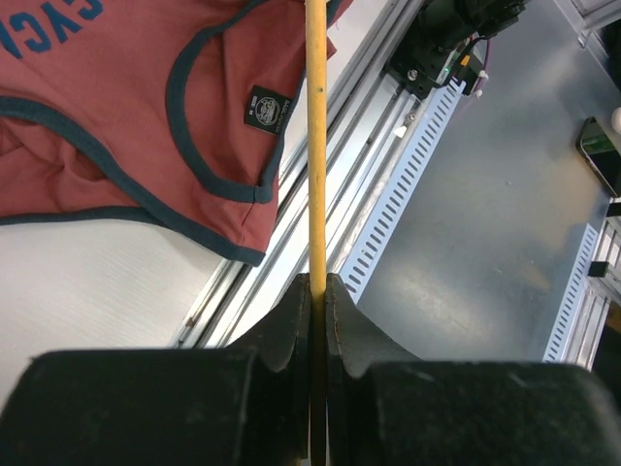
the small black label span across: 37 mm
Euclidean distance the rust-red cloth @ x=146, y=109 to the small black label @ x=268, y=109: 109 mm
